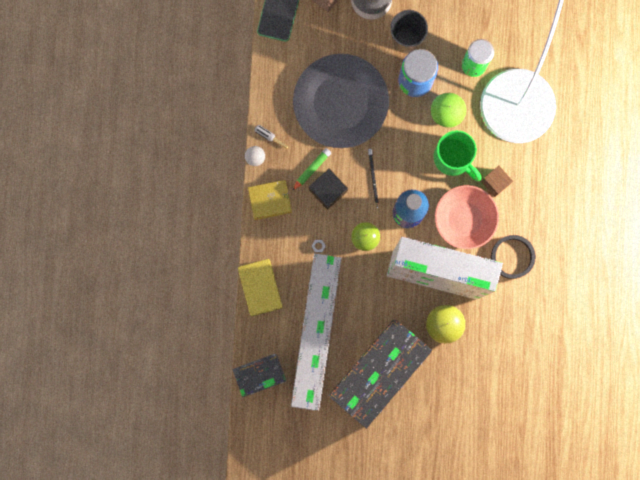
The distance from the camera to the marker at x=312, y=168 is 2.8 meters.
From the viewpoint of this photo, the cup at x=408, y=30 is 2.9 meters away.
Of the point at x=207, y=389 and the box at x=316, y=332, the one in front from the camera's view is the box at x=316, y=332.
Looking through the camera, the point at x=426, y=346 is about 2.7 meters away.
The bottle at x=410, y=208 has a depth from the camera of 2.7 meters.
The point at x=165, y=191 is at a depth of 3.7 meters.
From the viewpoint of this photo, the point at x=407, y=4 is 2.9 meters away.
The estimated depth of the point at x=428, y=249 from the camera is 2.5 meters.
